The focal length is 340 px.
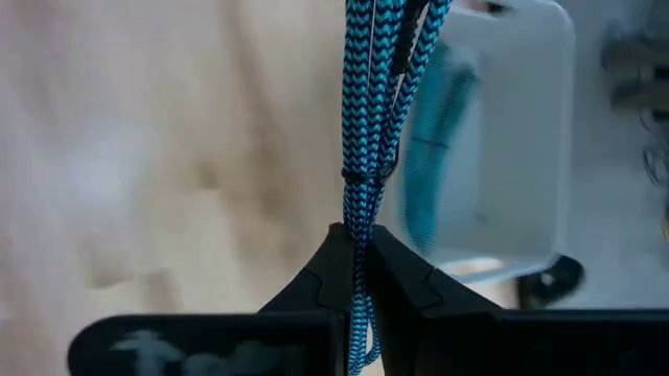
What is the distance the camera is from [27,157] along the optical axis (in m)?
0.196

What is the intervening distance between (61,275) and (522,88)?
1.229ft

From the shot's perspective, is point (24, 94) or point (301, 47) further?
point (301, 47)

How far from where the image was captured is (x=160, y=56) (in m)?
0.220

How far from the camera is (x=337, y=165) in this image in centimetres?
27.8

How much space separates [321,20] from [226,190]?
149 millimetres

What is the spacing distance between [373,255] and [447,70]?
0.244m

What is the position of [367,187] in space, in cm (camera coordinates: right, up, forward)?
(0.9, 0.0, 9.1)

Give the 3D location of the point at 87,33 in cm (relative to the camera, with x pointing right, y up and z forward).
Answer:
(-14.7, 9.2, 20.3)

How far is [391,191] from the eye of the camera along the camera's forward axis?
0.265 meters

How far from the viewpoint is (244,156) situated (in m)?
0.247

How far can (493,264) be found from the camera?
27.1 centimetres

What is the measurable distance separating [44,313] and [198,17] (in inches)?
8.29

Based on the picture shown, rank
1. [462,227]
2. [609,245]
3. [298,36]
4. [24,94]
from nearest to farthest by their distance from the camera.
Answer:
[24,94]
[298,36]
[462,227]
[609,245]

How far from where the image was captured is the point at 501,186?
1.049ft

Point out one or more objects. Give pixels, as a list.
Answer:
- cable [368, 115]

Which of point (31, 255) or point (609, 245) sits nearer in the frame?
point (31, 255)

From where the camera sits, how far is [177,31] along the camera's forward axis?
222mm
